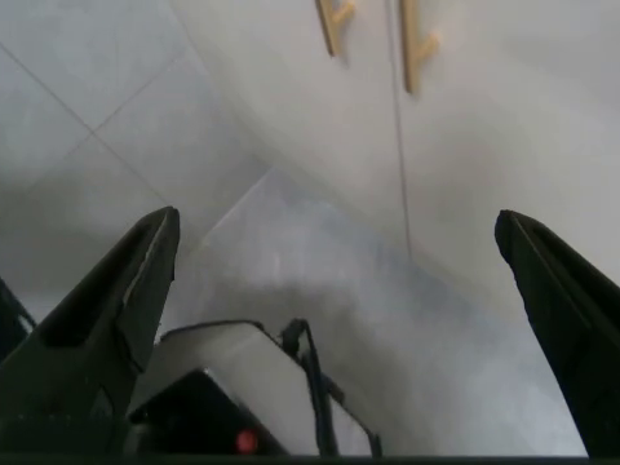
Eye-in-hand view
Question: What's the camera's distance to pixel (x=206, y=213) (centimeters)? Digits only.
Answer: 98.9

Question: Which one is closer up, pixel (x=222, y=173) or pixel (x=464, y=355)?
Answer: pixel (x=464, y=355)

Question: Taking depth into account, what's the distance between pixel (x=464, y=355) and pixel (x=222, y=173) (centimeters)? Digits only.
Answer: 62.9

Question: What is the distance between the camera and pixel (x=317, y=342) (centimeters)? Digits only.
Answer: 86.2

Question: Could you estimate how far pixel (x=413, y=300) is from the camera (centimeters)? Digits only.
Answer: 85.6

